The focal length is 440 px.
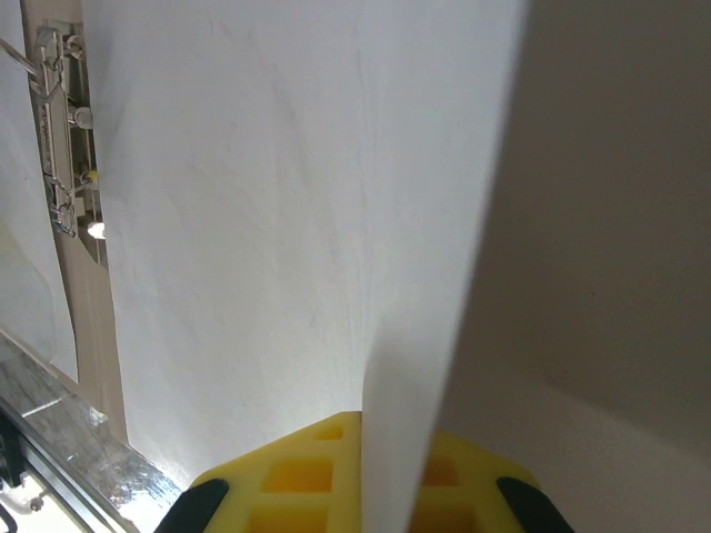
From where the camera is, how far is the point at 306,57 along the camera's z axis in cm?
11.6

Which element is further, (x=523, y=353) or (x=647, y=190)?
(x=523, y=353)

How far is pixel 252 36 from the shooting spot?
124mm

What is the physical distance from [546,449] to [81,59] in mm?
210

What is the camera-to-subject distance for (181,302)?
0.579ft

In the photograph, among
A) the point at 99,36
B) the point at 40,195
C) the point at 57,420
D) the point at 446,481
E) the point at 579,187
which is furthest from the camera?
the point at 57,420

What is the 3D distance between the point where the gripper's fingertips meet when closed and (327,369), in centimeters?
5.1

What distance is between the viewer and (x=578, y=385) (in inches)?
3.96

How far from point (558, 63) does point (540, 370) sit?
0.068 meters

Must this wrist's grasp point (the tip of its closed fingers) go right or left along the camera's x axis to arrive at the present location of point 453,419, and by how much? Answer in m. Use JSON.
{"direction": "right", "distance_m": 0.026}

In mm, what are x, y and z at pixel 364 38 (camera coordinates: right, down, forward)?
(2, -56, 106)

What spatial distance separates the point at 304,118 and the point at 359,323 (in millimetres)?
62

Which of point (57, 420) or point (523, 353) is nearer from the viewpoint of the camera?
point (523, 353)

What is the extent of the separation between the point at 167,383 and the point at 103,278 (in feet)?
0.199

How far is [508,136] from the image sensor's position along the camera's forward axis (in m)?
0.095

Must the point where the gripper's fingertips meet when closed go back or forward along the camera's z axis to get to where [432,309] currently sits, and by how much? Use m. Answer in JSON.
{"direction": "forward", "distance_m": 0.024}

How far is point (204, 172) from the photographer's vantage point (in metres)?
0.149

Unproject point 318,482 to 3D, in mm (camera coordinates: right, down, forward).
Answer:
(-6, 35, 71)

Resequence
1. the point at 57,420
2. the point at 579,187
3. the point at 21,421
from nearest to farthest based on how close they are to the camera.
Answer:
the point at 579,187
the point at 57,420
the point at 21,421

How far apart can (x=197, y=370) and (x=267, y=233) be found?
0.080m

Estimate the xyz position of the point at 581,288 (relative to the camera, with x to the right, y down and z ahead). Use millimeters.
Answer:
(49, 5, 95)

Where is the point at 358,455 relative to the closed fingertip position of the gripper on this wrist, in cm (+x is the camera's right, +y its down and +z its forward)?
(-0.1, -0.5, -2.4)

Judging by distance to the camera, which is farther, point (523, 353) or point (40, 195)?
point (40, 195)

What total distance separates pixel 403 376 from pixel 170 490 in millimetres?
179

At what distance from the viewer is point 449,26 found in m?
0.096

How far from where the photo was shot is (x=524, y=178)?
9.5cm

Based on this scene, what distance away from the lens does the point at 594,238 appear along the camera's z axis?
91 mm
